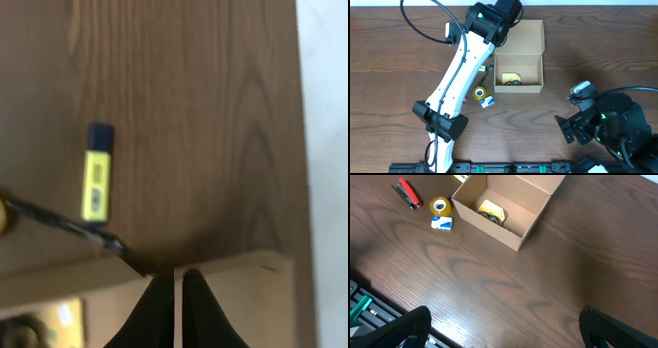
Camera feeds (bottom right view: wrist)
left/right shift for the box at (493, 225): 0.022 meters to the left
the box at (493, 225) z-depth: 0.360 meters
